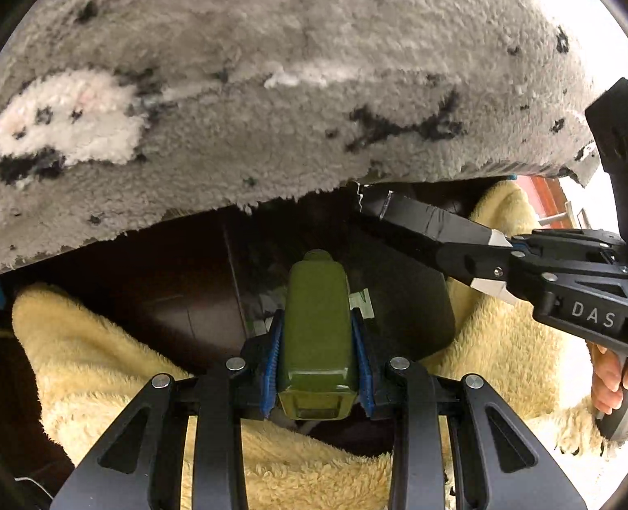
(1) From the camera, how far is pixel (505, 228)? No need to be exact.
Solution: 33 centimeters
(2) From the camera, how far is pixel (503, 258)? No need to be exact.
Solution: 9 centimeters
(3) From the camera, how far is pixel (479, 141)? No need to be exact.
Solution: 15 centimeters
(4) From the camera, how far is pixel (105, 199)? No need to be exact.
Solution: 10 centimeters
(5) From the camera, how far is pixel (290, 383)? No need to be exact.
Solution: 8 centimeters
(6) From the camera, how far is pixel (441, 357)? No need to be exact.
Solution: 21 centimeters
